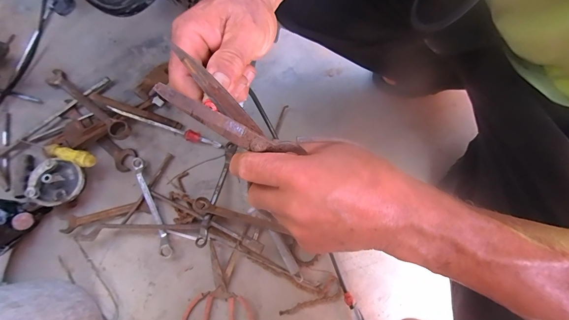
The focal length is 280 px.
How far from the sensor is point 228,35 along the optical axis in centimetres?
21.2

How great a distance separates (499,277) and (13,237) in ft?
2.561

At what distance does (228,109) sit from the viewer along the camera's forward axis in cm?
20.3

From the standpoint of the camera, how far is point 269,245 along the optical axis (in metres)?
0.584

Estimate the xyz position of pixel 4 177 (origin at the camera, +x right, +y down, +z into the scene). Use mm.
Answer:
(-616, 38, 617)

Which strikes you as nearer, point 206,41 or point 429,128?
point 206,41

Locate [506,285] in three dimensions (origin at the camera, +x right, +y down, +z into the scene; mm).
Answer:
(146, 83, 185)

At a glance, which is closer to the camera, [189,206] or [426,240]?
[426,240]

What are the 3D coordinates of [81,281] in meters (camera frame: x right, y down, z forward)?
(-0.413, 0.249, 0.573)

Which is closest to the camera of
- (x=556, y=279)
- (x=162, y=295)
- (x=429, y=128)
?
(x=556, y=279)

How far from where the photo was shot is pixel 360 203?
0.194 meters

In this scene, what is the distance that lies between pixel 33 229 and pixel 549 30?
0.859 m

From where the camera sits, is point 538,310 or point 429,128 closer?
point 538,310

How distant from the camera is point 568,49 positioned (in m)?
0.216

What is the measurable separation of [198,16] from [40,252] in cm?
65.3

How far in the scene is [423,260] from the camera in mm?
199

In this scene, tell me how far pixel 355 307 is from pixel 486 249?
0.424 metres

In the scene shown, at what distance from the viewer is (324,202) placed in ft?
0.636

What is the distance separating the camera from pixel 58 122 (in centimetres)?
65.2

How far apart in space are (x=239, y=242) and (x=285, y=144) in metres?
0.407

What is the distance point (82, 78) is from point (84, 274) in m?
0.459

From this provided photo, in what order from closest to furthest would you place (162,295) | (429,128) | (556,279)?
(556,279)
(162,295)
(429,128)

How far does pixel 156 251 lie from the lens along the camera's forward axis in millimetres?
588
